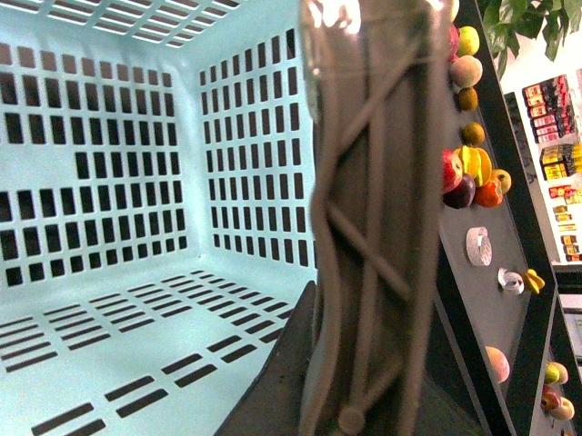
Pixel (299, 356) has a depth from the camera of 7.3 cm.
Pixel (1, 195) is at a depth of 25.7 cm.
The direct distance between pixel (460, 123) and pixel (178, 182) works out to 92.5 cm.
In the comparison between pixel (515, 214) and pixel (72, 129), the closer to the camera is pixel (72, 129).
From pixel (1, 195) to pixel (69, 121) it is 7.4 cm.
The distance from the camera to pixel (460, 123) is 102.3 cm.
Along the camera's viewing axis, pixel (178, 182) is 35.2 cm out.
